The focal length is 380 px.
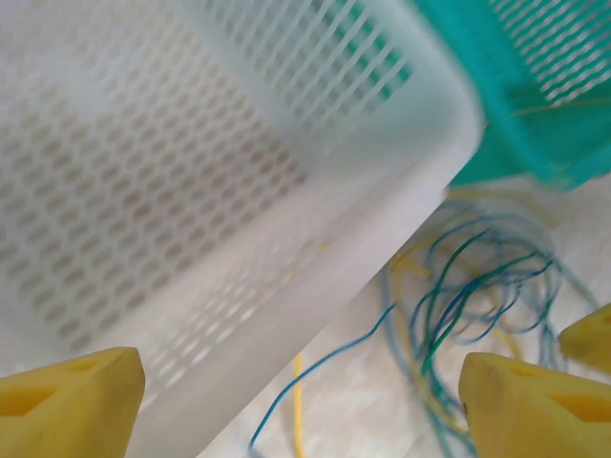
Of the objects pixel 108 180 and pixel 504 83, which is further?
pixel 504 83

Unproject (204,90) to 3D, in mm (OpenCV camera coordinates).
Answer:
(-62, -93, 246)

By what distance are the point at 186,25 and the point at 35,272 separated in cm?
18.0

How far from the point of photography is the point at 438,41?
0.657ft

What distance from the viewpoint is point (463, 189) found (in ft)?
1.038

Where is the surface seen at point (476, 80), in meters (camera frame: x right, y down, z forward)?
(0.093, -0.079, 0.195)

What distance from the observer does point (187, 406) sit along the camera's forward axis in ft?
0.358

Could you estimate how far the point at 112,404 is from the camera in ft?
0.267

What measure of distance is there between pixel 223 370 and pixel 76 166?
15.6 cm

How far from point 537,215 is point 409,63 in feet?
0.770

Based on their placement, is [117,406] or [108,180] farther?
[108,180]

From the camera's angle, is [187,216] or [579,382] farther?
[187,216]

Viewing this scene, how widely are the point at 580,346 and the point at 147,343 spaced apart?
22.9 centimetres

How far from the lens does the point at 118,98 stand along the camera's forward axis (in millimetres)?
224

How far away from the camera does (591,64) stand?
34.4cm

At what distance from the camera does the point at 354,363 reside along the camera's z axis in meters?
0.239

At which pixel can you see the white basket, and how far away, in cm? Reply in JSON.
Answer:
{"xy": [191, 191], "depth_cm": 22.5}

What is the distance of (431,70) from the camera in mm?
185
